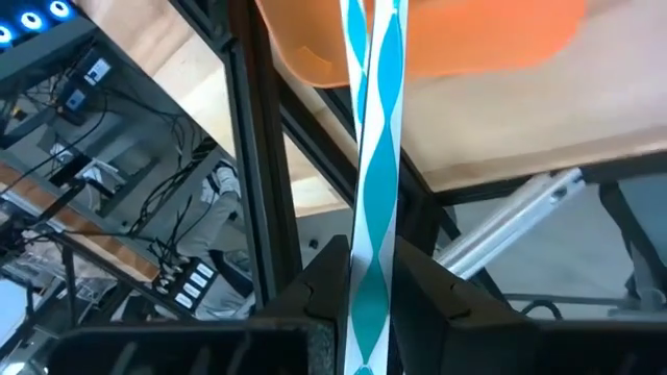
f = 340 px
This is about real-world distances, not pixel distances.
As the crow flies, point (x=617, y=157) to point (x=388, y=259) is 22.0 cm.
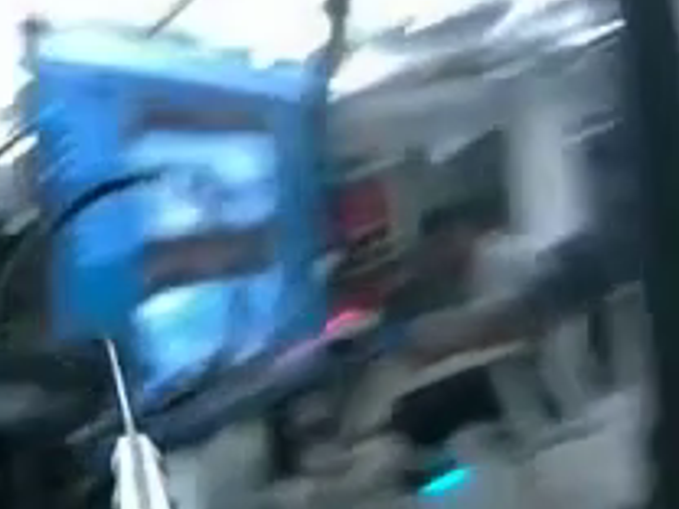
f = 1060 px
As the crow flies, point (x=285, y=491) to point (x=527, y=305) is 278.8 cm.
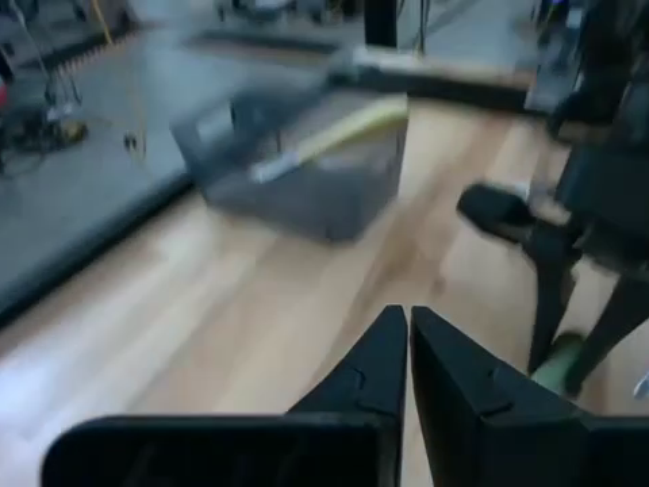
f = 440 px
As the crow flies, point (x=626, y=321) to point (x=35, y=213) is 238.4 cm.
